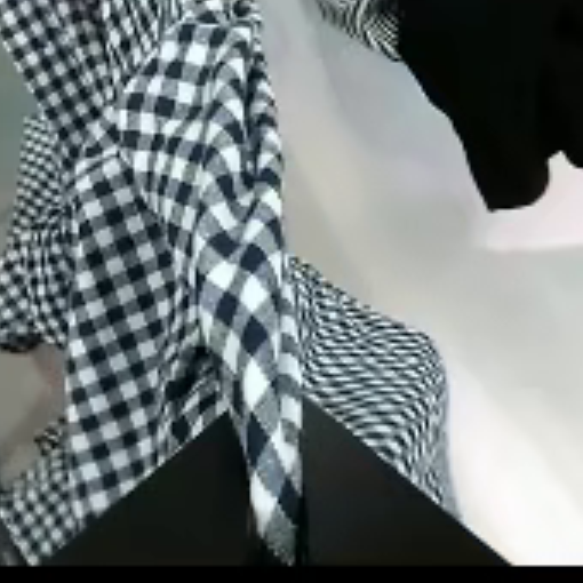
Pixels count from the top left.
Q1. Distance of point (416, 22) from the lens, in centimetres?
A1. It's roughly 63.2 cm from the lens.

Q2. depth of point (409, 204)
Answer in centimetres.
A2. The camera is 59.4 cm from point (409, 204).

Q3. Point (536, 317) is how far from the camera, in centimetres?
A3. Roughly 52.3 cm from the viewpoint.

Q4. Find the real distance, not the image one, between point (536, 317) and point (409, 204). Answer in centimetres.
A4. Around 13.1 cm.

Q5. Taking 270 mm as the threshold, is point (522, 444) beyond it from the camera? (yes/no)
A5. Yes.

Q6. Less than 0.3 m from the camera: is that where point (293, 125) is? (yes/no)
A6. No.

